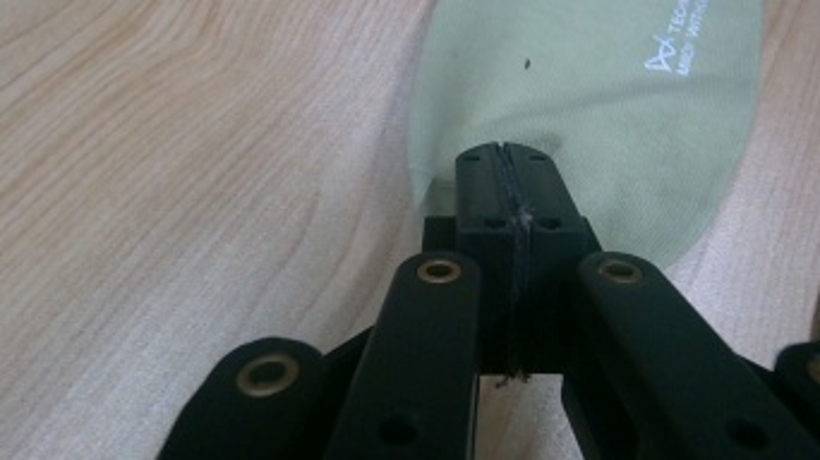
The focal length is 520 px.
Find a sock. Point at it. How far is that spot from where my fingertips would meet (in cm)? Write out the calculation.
Where the fingertips would meet: at (495, 207), depth ≈ 11.4 cm
Sock: at (593, 46), depth ≈ 12.7 cm
Ahead = object depth − fingertip depth = 12.7 − 11.4 = 1.3 cm
Right of the fingertips ≈ 2.5 cm
Down from the fingertips ≈ -3.8 cm
Total distance = √(ahead² + right² + down²) = √(1.3² + 2.5² + (-3.8)²) = 4.7 cm
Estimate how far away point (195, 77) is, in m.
0.123
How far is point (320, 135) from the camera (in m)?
0.119
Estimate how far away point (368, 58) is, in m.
0.127
